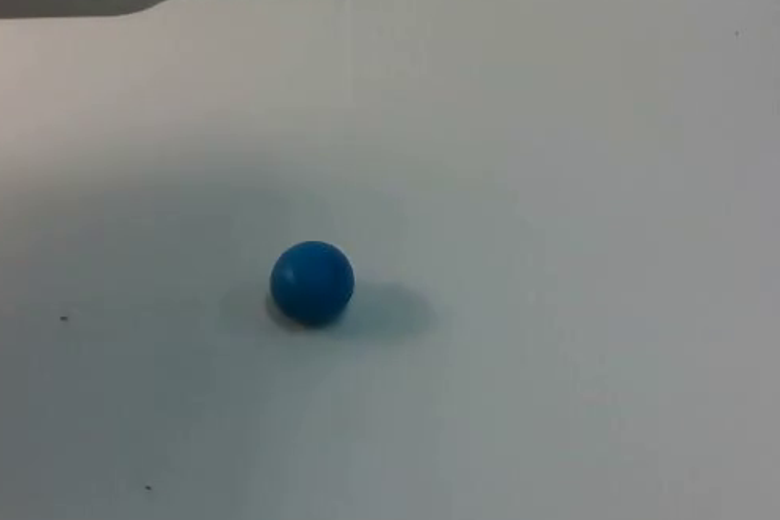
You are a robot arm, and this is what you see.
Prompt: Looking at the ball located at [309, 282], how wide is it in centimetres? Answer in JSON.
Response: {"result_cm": 4.4}

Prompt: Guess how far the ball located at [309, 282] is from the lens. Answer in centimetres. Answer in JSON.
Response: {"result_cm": 48.9}

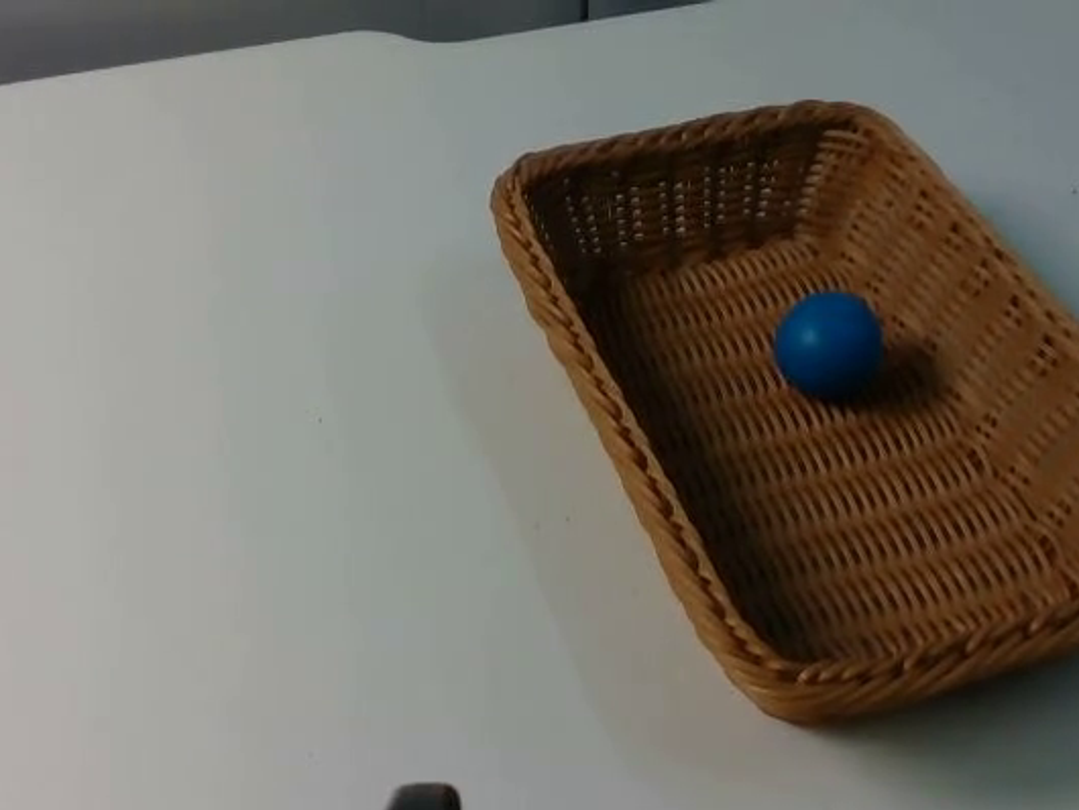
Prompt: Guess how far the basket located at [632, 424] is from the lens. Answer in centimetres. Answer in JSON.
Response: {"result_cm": 45.6}

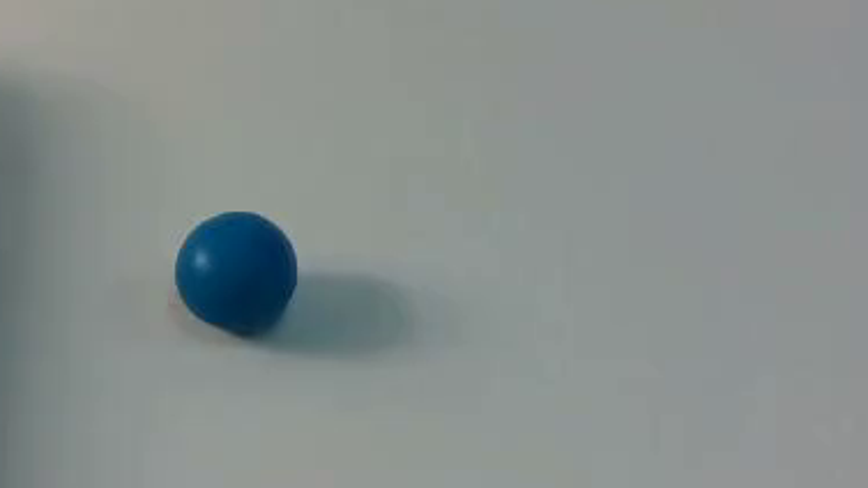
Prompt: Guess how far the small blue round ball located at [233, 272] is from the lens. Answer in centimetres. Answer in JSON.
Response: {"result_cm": 49.1}

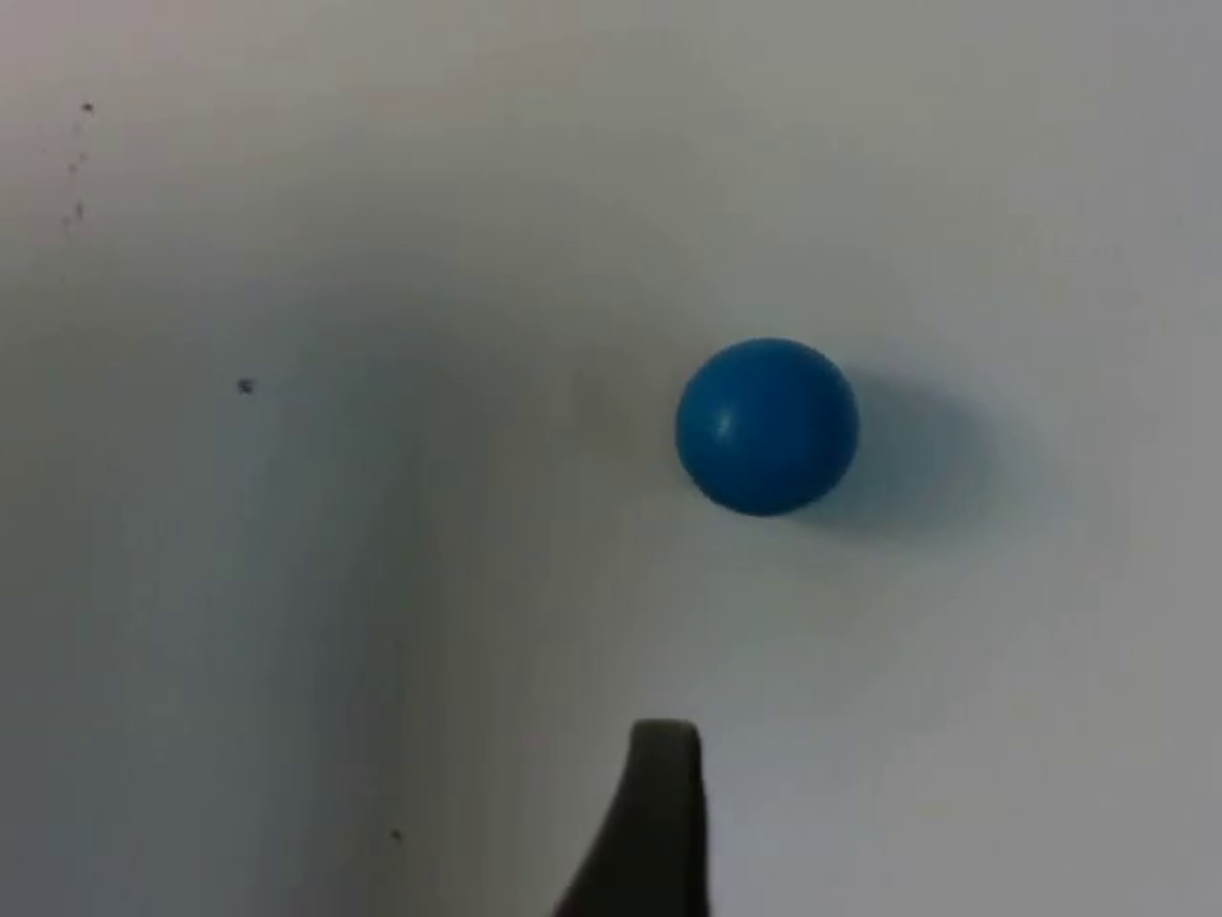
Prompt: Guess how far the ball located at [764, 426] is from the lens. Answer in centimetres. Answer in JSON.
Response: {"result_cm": 26.9}

